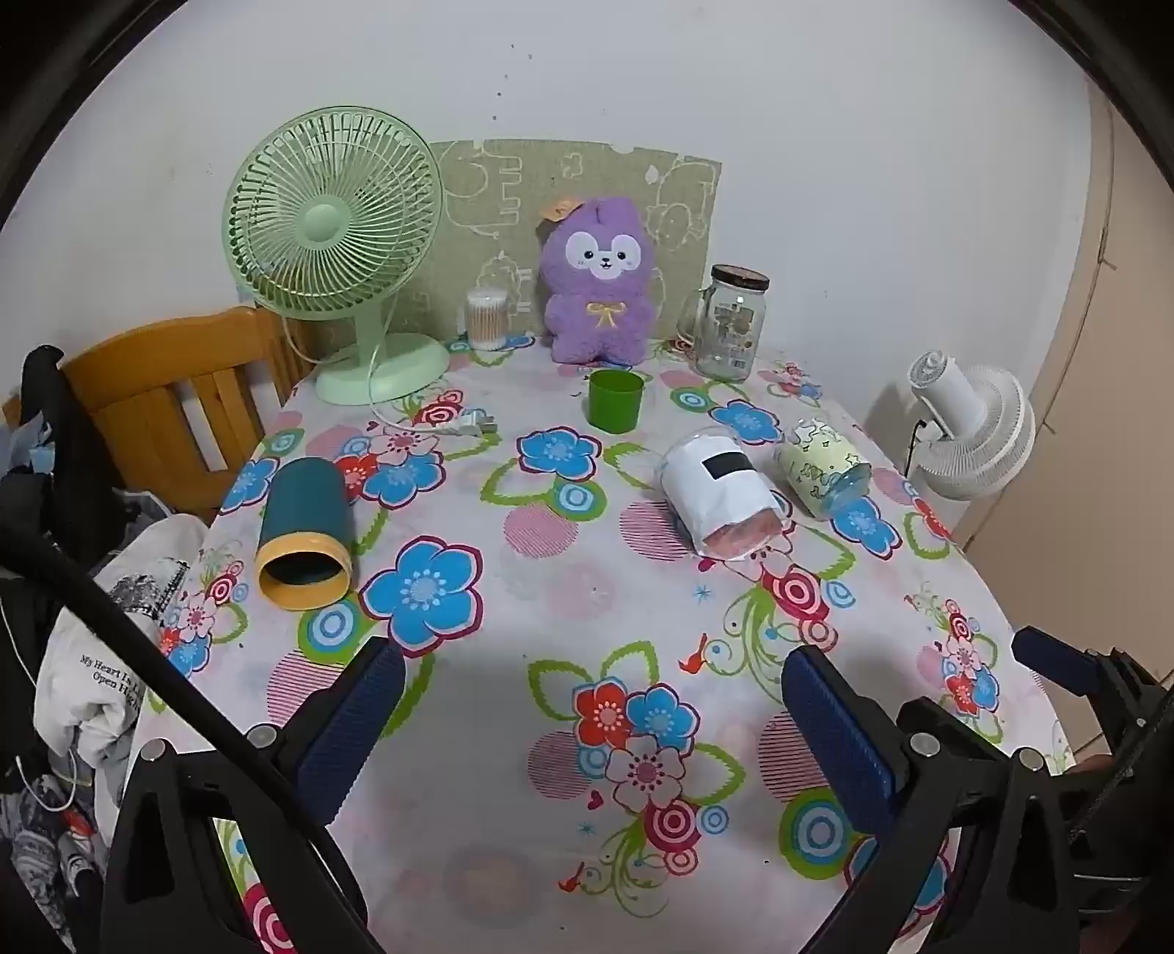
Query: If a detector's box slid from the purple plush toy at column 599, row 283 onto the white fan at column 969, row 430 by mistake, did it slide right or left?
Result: right
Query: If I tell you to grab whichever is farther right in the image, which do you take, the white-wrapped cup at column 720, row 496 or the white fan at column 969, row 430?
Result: the white fan
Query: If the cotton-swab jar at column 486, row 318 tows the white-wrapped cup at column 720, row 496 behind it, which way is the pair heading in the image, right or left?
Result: left
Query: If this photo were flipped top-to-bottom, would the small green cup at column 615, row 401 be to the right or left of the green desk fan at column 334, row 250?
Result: right
